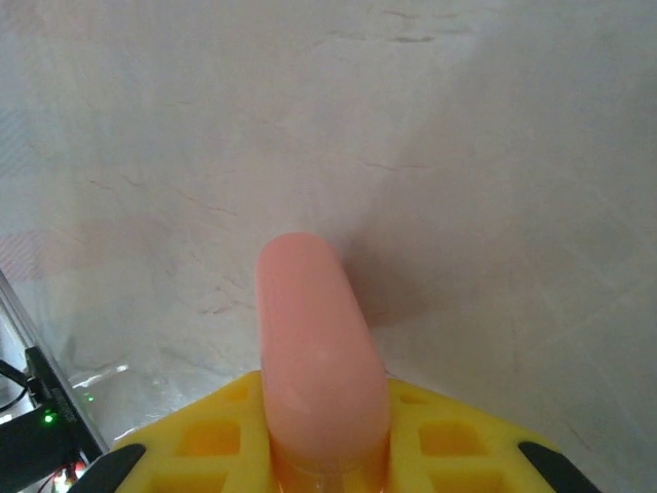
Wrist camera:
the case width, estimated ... 0.8 inches.
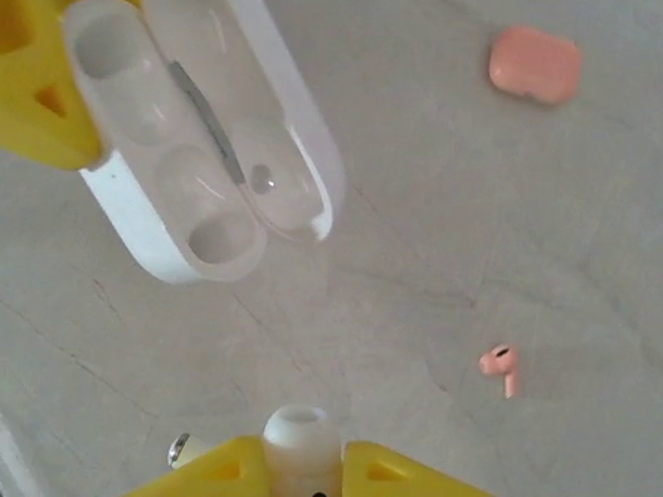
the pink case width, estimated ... 2.3 inches.
